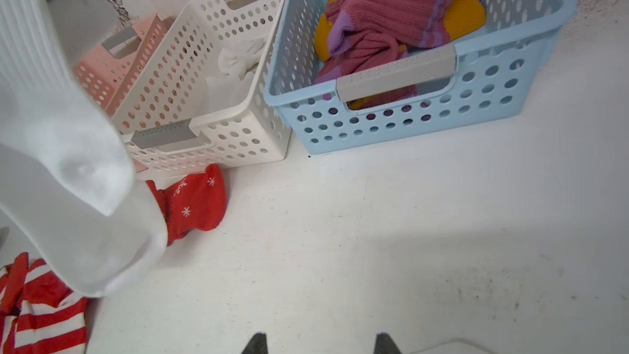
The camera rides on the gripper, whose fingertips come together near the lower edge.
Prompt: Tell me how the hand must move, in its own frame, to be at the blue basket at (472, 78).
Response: 11.0 centimeters to the right, then 7.6 centimeters up, then 14.1 centimeters forward

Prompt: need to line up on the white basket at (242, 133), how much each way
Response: 7.4 centimeters to the left, then 2.7 centimeters up

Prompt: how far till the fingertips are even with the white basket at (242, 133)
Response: 19.3 centimeters

